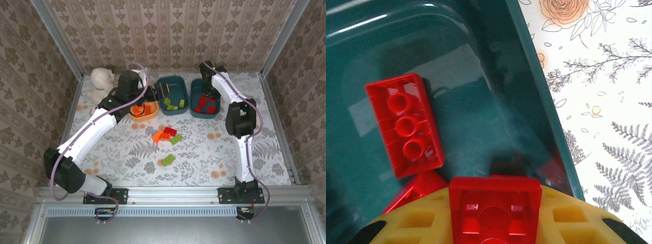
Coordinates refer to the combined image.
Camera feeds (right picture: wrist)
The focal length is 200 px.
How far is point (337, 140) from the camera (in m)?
0.144
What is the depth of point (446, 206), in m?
0.072
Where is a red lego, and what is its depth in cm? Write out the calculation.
Location: (494, 208)
Edge pixels: (451, 209), (539, 209)
Size in pixels = 539 - 451 = 88 px
True size: about 3.0 cm
Depth = focal length * true size / size in pixels = 200 * 3.0 / 88 = 6.8 cm
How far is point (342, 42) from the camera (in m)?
0.134
